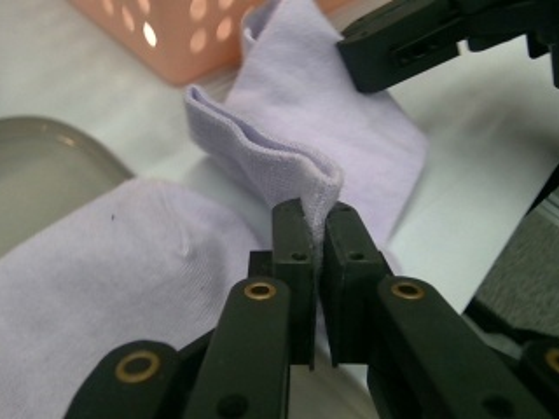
Prompt: please estimate depth for pixel 437,82
I need it in mm.
Response: around 210 mm

Prompt: What distance is pixel 493,130 from the camera at in mm?
Response: around 196 mm

Prompt: What's the distance from my viewpoint to pixel 62,339 in mm?
Response: around 105 mm

Prompt: How far from the camera would you say pixel 320,53 is in mm?
Response: around 143 mm

Prompt: Need depth of pixel 428,102 from the camera. I need it in mm.
Response: around 200 mm

Prompt: More than 50 mm between the camera and pixel 93,306? True or false?
Response: true

